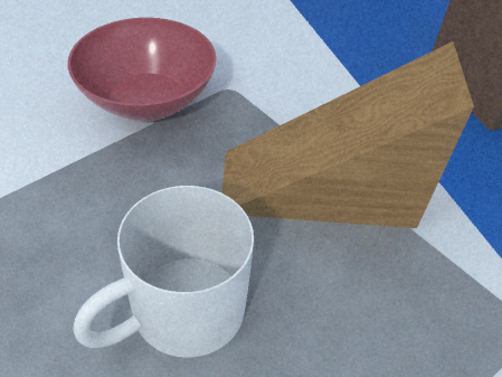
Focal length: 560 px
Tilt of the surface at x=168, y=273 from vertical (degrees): 90
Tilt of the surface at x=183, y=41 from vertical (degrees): 29
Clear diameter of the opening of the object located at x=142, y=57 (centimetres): 13.0
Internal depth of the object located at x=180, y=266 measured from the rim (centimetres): 8.1
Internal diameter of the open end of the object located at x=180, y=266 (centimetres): 8.1
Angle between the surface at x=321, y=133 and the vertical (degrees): 52
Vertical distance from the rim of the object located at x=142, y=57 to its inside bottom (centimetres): 4.3
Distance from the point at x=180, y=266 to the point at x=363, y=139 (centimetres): 16.5
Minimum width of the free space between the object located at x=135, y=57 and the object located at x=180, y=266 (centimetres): 12.6
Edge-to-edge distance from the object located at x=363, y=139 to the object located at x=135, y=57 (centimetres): 5.4
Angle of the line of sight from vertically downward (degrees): 43
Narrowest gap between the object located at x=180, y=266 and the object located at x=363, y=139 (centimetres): 5.0
